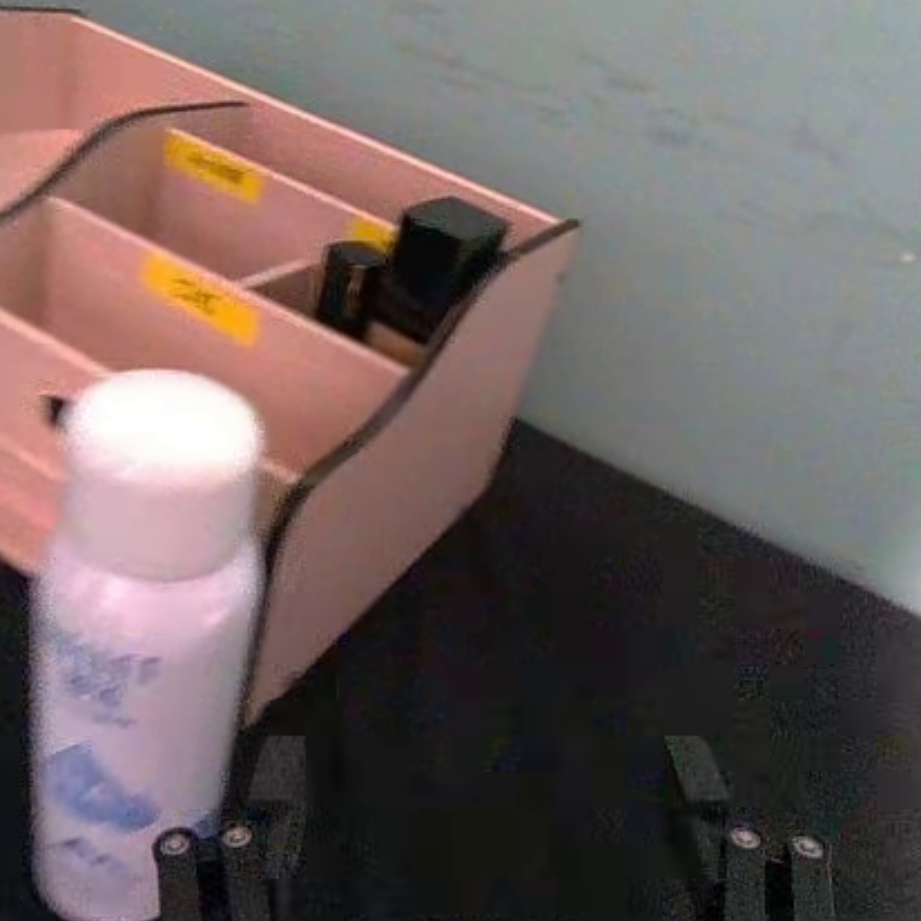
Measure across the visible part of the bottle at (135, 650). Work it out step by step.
Real size ≈ 4.3 cm
Opposite edges: (32, 632), (245, 669)
Size in the image = √((245 − 32)² + (669 − 632)²) = 216 px
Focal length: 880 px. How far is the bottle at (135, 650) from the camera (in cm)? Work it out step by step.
Depth = focal length × real size / size in the image = 880 × 4.3 / 216 = 17.5 cm
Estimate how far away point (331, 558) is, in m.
0.278
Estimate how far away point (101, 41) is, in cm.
41.8
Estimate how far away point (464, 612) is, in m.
0.358
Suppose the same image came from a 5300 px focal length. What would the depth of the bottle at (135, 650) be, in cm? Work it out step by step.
Depth = focal length × real size / size in the image = 5300 × 4.3 / 216 = 105.5 cm
